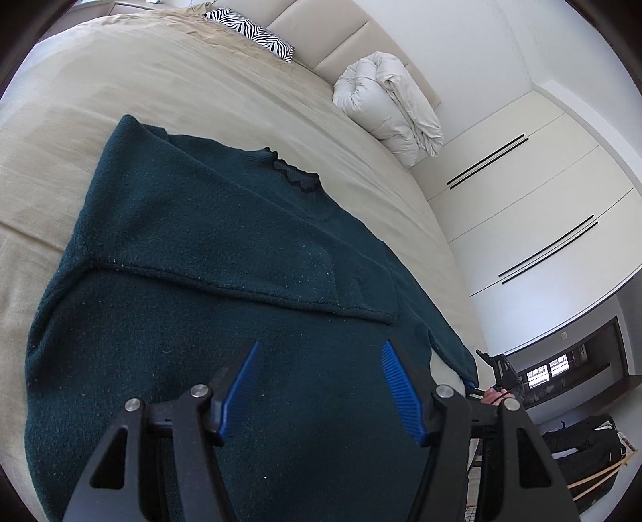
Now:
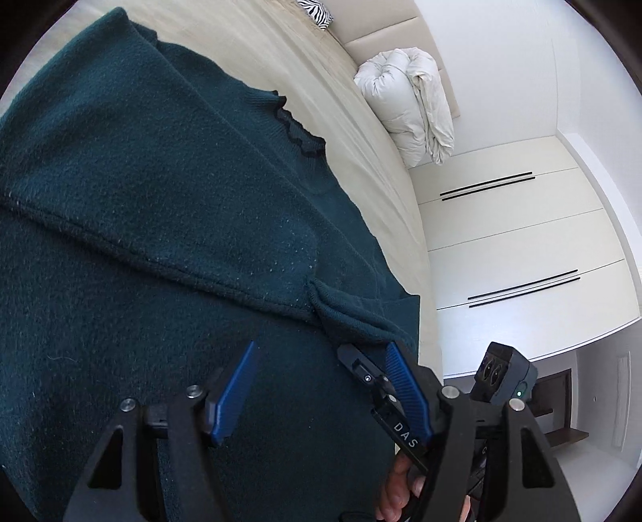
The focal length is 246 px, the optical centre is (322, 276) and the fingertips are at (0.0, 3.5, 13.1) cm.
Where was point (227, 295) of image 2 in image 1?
[273, 301]
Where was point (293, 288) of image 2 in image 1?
[317, 290]
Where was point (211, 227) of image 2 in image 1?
[252, 260]
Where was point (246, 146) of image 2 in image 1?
[259, 200]
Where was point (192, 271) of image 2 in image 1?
[248, 289]
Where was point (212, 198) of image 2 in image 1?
[248, 242]
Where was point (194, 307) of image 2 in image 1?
[253, 312]
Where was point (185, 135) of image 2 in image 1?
[217, 204]
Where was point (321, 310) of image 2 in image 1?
[344, 303]
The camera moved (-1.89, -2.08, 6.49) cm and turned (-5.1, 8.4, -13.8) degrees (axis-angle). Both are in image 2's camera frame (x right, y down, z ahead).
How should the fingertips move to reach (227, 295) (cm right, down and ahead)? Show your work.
Match in image 1: (273, 301)
Lens distortion: small
With the camera's turn undone = (273, 301) rotated by (5.1, -8.4, 13.8) degrees = (232, 262)
Disparity in y = 262 - 295 = -33 px
Pixels from centre = 262 - 276 = -14 px
Depth = (focal length * move down - pixels from centre * move ahead) / disparity = (246 * (-2.08) - (-14) * 6.49) / (-33) = (-511.68 - (-90.86)) / (-33) = -420.82 / (-33) = 12.8 cm
Right of the camera: about -5.3 cm
Down from the camera: about 1.0 cm
From the fingertips = (right, down, depth) - fingertips = (-5.3, 1.0, 12.8) - (0.0, 3.5, 13.1) = (-5.3, -2.5, -0.3) cm
If I closed now, would that point be between the fingertips? no
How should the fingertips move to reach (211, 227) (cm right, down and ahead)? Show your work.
Match in image 1: (252, 260)
Lens distortion: too large to triangulate
Estimated depth: about 12.6 cm
Right of the camera: about -6.2 cm
Down from the camera: about -2.8 cm
From the fingertips = (right, down, depth) - fingertips = (-6.2, -2.8, 12.6) - (0.0, 3.5, 13.1) = (-6.2, -6.3, -0.5) cm
If I closed now, would that point be between the fingertips? no
